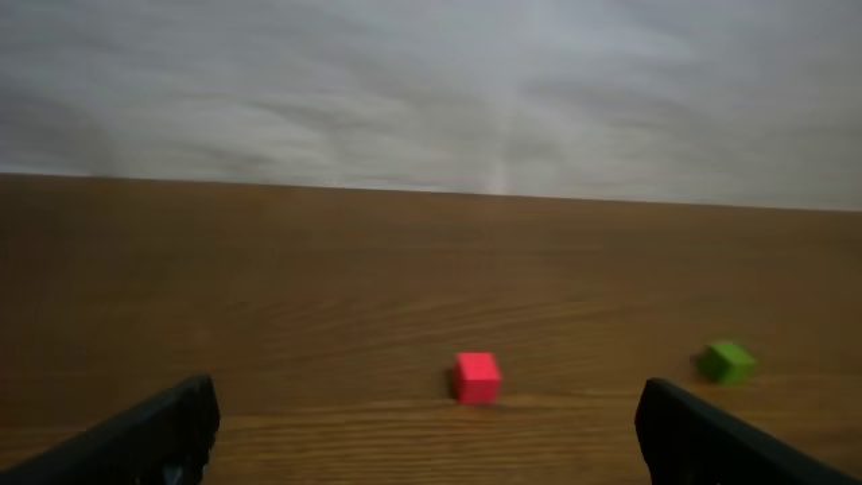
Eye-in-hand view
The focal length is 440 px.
Operator question: is the red cube @ [477, 372] to the gripper's left in this view? True or false?
False
Is the green cube @ [725, 363] further left than the gripper is? True or false?
False
How far forward until the jaws are level with the green cube @ [725, 363]? No need to be exact.
23 centimetres
If we only count the gripper's forward direction, how far is the red cube @ [477, 372] from the fingertips? No need to be exact.
17 centimetres
